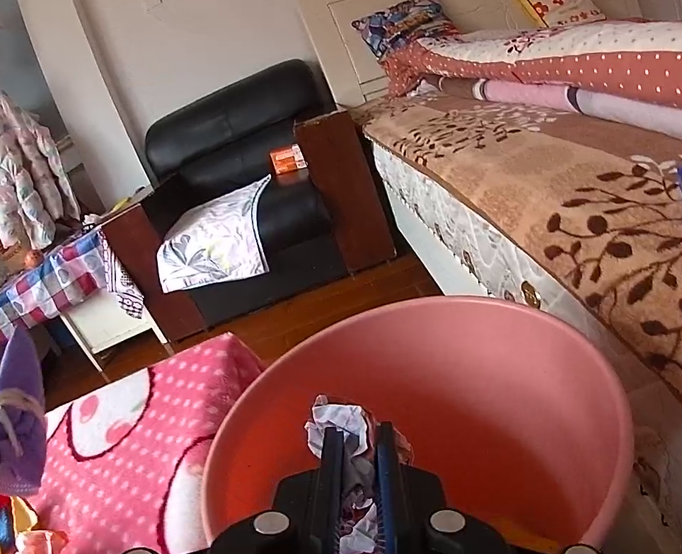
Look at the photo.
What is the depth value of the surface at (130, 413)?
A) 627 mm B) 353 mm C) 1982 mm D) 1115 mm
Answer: B) 353 mm
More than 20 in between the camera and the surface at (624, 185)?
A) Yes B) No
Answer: B) No
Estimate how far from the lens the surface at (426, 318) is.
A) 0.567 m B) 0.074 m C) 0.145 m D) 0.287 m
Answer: D) 0.287 m
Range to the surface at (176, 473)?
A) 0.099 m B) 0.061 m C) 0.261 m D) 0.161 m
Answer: C) 0.261 m
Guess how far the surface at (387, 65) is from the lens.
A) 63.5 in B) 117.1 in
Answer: A) 63.5 in
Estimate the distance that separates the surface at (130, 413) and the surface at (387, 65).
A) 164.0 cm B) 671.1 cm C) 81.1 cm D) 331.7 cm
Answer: A) 164.0 cm
